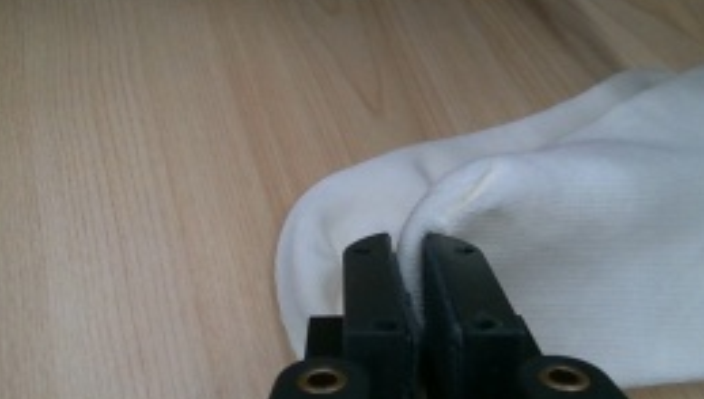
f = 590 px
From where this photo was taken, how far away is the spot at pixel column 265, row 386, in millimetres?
Roughly 140 millimetres.
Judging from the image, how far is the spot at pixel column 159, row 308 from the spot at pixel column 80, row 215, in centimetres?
It comes to 3.7 centimetres.
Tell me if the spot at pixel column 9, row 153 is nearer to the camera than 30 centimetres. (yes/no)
Yes.
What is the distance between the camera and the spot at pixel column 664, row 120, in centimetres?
Somewhere near 15.6 centimetres.
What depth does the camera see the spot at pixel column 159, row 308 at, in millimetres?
The spot at pixel column 159, row 308 sits about 149 millimetres away.
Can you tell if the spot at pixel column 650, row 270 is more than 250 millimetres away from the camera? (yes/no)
No.
